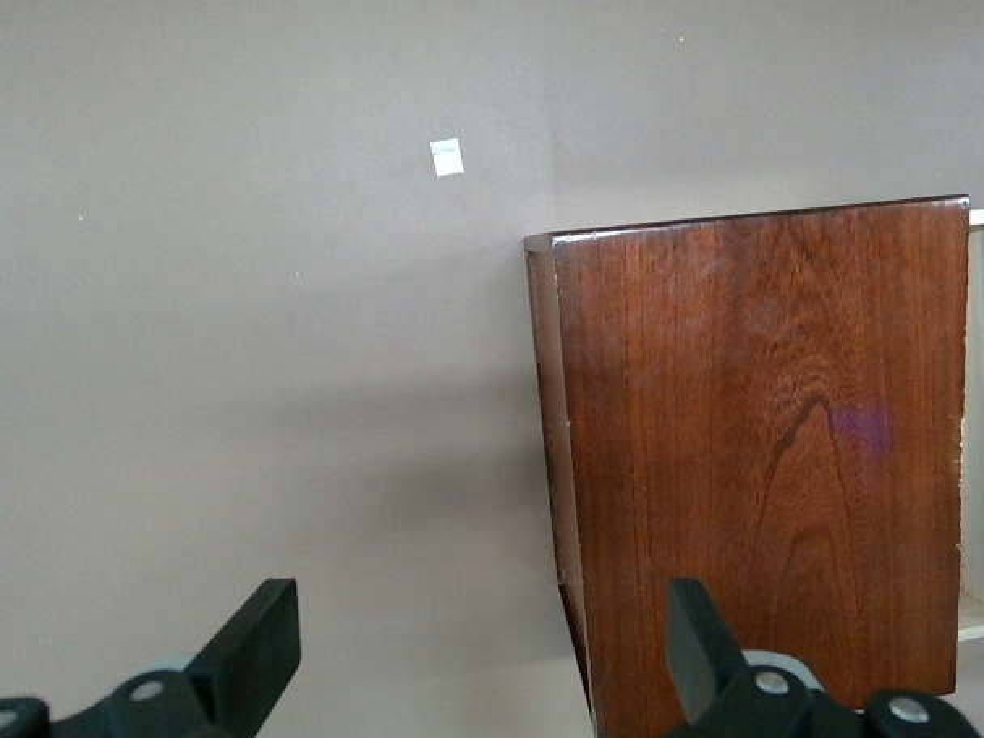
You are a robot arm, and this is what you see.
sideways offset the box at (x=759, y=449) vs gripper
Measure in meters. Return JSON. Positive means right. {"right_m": 0.157}
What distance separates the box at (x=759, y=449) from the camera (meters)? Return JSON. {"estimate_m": 0.389}
